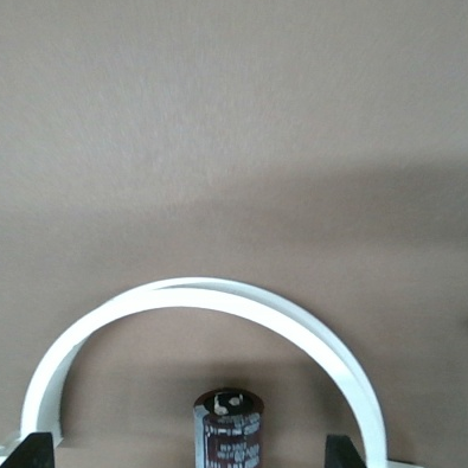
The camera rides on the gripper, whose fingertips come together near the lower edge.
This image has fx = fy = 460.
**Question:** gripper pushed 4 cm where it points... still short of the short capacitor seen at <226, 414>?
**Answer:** No.

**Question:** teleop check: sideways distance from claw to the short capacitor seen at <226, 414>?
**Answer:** Right: 0.5 in.

